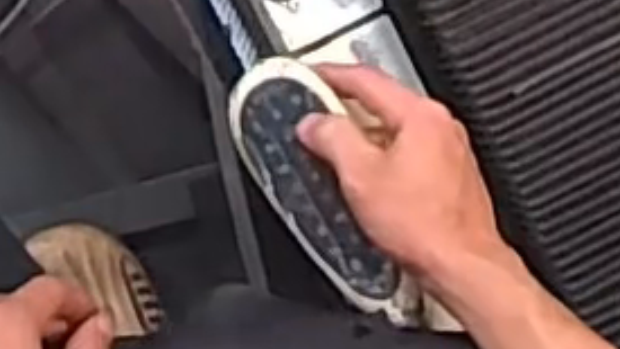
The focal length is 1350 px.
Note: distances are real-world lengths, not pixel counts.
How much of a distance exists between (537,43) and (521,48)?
10 mm

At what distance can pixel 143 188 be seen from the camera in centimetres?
150.5

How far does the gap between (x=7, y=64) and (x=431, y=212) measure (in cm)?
92.8

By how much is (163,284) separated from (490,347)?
35.60 inches

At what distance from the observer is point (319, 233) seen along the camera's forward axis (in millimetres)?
712

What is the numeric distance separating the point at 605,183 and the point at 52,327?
0.328 metres

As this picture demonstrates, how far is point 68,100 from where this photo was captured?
1.498m

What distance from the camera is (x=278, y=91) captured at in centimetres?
71.4

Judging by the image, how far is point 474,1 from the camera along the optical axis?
0.775m

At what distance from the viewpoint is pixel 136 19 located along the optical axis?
147.8cm

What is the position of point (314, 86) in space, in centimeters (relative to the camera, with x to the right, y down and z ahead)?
(0.2, -4.6, 71.2)

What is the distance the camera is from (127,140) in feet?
4.918

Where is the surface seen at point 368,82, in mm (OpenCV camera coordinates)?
(30, -48, 699)

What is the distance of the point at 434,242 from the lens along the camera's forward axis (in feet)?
2.160

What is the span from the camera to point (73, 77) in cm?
149.7

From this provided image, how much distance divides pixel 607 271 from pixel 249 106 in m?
0.234

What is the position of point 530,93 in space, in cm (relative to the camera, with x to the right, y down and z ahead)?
(12.8, -4.7, 78.3)
